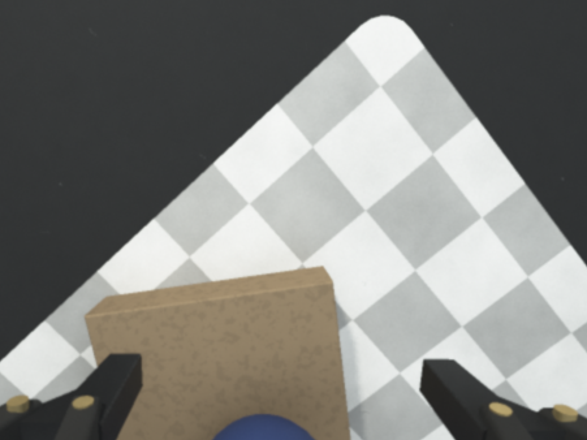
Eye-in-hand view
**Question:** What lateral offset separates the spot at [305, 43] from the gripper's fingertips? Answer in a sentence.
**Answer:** The left/right gap between the gripper fingers and the spot at [305, 43] measures 15 millimetres right.

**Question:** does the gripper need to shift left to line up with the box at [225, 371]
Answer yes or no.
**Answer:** Yes

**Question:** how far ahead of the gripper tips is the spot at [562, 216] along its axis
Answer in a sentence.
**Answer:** In the pointing direction, the distance still to close between the jaws and the spot at [562, 216] is 84 millimetres.

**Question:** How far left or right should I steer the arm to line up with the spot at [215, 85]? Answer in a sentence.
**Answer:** Centering the tool tip on the spot at [215, 85] calls for a sideways translation of 26 millimetres left.

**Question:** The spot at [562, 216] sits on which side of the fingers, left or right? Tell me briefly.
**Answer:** The spot at [562, 216] is positioned to the gripper's right.

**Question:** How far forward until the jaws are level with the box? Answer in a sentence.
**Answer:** For the fingertips to be even with the box, the arm must advance 56 millimetres.

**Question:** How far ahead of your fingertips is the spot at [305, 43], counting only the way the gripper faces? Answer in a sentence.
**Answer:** In the pointing direction, the distance still to close between the jaws and the spot at [305, 43] is 86 millimetres.

